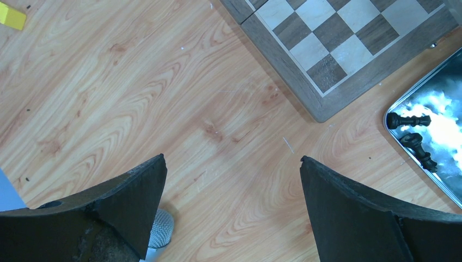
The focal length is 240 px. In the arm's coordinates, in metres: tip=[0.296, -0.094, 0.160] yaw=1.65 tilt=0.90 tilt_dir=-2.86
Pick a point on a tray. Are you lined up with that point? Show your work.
Tray: at (432, 99)
Where the gripper would land if lowered vertically: (262, 145)
Gap right in the image ≈ 0.182 m
Gap up in the image ≈ 0.054 m
Image right, in the arm's axes = (cos(yaw), sin(yaw)) = (cos(1.65), sin(1.65)) = (-0.079, 0.997)
Image up, in the arm's axes = (-sin(yaw), cos(yaw)) = (-0.997, -0.079)
Move = gap right · image right + gap up · image up = 0.182 · (-0.079, 0.997) + 0.054 · (-0.997, -0.079) = (-0.068, 0.177) m
Target = tip + move = (0.296, -0.094) + (-0.068, 0.177) = (0.228, 0.083) m
Length of the move = √((-0.068)² + 0.177²) = 0.190 m
Lined up (within 0.02 m)? 0.190 ≥ 0.02, so no
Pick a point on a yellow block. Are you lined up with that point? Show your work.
Yellow block: at (14, 22)
Where the gripper would land if lowered vertically: (262, 145)
Gap right in the image ≈ -0.368 m
Gap up in the image ≈ 0.176 m
Image right, in the arm's axes = (cos(yaw), sin(yaw)) = (cos(1.65), sin(1.65)) = (-0.079, 0.997)
Image up, in the arm's axes = (-sin(yaw), cos(yaw)) = (-0.997, -0.079)
Move = gap right · image right + gap up · image up = -0.368 · (-0.079, 0.997) + 0.176 · (-0.997, -0.079) = (-0.146, -0.381) m
Target = tip + move = (0.296, -0.094) + (-0.146, -0.381) = (0.150, -0.475) m
Length of the move = √((-0.146)² + (-0.381)²) = 0.408 m
Lined up (within 0.02 m)? 0.408 ≥ 0.02, so no
